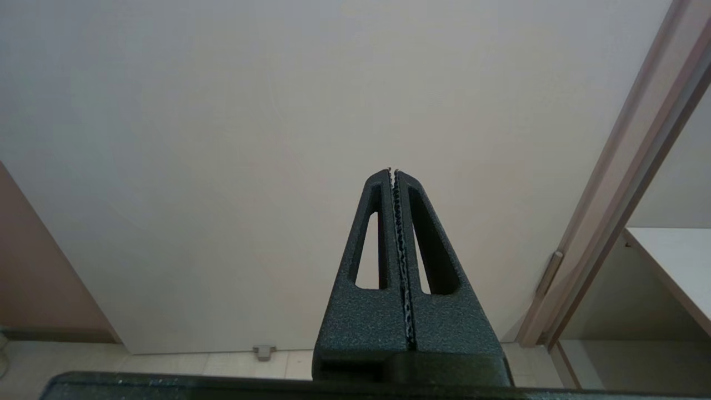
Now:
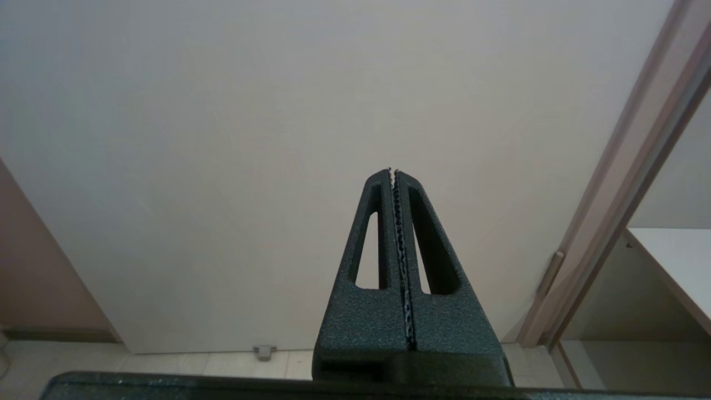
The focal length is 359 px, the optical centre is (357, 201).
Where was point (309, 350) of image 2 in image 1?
[308, 350]
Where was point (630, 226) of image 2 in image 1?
[628, 226]
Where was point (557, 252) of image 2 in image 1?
[556, 252]
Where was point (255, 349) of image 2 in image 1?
[255, 349]
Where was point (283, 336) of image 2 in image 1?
[282, 336]
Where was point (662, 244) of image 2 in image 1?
[661, 243]
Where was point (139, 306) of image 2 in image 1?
[138, 306]
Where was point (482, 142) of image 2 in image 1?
[481, 142]
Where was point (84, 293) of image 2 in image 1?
[83, 294]
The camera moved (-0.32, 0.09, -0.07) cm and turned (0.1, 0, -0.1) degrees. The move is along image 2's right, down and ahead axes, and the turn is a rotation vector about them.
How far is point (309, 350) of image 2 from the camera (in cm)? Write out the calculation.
Match in image 1: (308, 350)
Lens distortion: small
With the camera's turn undone = (308, 350) rotated by (-0.1, 0, 0.1) degrees = (308, 351)
Shift in x = 308 − 309 = -1 px, too small to triangulate
Estimated depth ≈ 84.7 cm
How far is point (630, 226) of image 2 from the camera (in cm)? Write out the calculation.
Match in image 1: (628, 226)
Lens distortion: small
With the camera's turn undone = (628, 226) rotated by (-0.1, 0, 0.1) degrees = (628, 227)
Shift in x = 628 − 630 = -2 px, too small to triangulate
Estimated depth ≈ 56.7 cm
